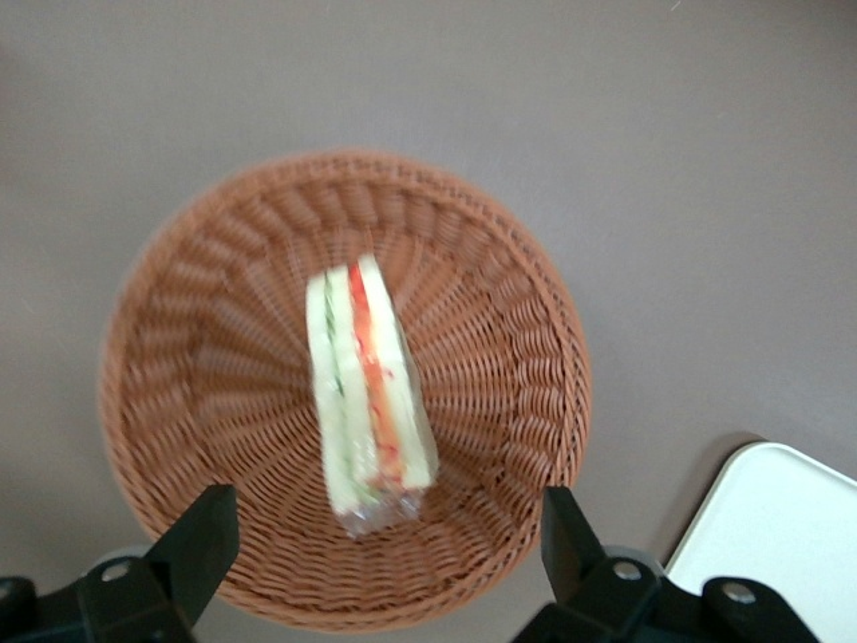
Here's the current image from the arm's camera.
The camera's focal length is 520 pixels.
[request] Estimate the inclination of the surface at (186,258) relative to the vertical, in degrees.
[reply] 34
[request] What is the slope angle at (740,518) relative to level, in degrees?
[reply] 0
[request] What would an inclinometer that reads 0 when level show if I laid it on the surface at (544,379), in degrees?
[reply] 64
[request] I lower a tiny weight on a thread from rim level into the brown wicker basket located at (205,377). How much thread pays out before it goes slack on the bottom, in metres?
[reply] 0.047
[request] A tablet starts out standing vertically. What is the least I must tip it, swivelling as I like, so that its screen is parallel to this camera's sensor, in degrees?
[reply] 86
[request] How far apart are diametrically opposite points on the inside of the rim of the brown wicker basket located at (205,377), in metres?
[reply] 0.276
